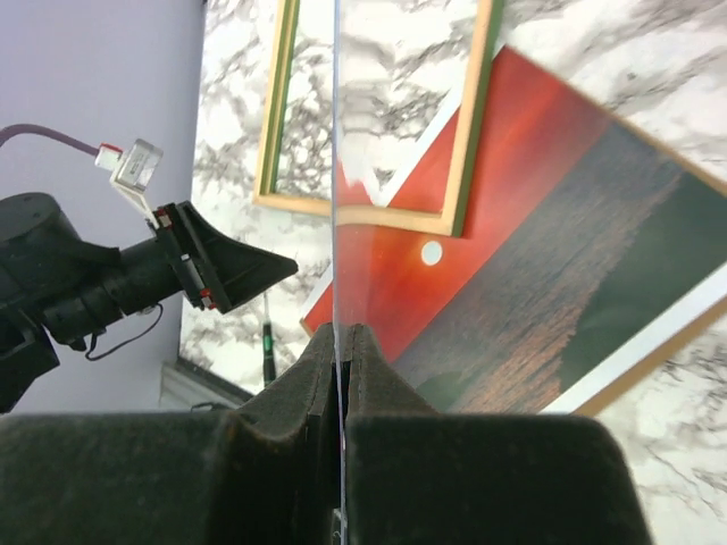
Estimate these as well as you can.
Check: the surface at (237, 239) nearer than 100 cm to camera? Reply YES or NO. YES
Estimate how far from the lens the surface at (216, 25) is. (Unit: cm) 75.4
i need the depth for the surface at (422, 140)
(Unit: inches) 19.1
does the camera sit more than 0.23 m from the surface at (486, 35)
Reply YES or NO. YES
